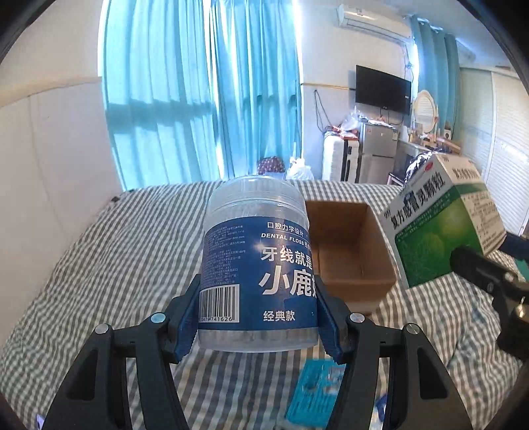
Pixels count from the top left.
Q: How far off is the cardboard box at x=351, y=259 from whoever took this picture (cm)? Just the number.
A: 38.5
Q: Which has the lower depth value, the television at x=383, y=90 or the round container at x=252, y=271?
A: round container
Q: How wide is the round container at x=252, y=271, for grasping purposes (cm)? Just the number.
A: 5.3
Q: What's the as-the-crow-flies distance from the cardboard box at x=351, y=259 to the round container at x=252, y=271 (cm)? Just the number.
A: 36.7
